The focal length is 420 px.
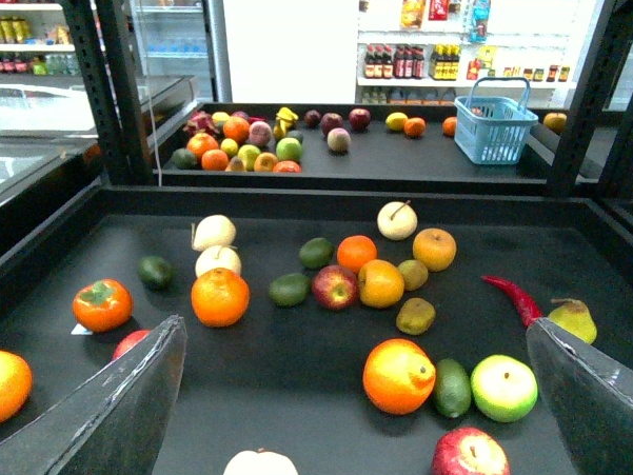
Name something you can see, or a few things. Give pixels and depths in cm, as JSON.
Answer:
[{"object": "nub", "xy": [423, 372], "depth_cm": 53.4}, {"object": "red chilli", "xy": [522, 300], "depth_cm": 72.4}, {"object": "pear", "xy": [572, 320], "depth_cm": 62.8}, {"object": "persimmon", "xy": [101, 304], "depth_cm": 66.6}, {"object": "small blue basket", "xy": [495, 129], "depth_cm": 132.2}]

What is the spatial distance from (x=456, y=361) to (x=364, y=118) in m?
1.229

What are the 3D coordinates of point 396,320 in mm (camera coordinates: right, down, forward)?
(133, 138, 697)

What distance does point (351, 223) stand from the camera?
1.009 metres

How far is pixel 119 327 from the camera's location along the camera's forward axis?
711 millimetres

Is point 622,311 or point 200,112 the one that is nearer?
point 622,311

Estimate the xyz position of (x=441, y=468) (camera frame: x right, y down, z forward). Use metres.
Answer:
(0.135, 0.249, 0.447)

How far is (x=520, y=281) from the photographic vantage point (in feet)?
2.651

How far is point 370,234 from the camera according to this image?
970 millimetres

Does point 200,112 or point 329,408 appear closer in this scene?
point 329,408

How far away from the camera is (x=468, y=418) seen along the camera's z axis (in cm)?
55.3

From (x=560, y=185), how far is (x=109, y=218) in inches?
43.77

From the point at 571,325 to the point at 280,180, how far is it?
2.449 ft

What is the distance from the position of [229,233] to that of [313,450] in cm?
49.9

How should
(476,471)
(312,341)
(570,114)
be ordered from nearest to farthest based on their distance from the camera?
(476,471) < (312,341) < (570,114)

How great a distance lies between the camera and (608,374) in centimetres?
7.7

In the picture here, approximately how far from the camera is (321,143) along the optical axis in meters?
1.556

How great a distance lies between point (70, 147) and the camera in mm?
1080
